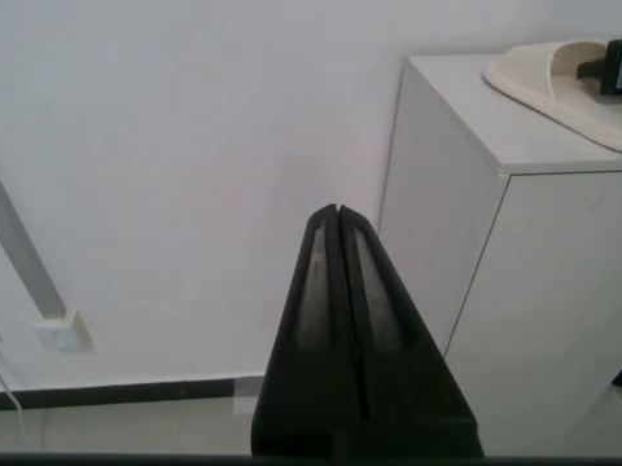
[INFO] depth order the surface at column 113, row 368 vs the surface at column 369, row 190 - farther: the surface at column 113, row 368
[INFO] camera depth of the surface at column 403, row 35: 47.9 centimeters
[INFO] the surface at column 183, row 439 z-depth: 83.2 centimeters
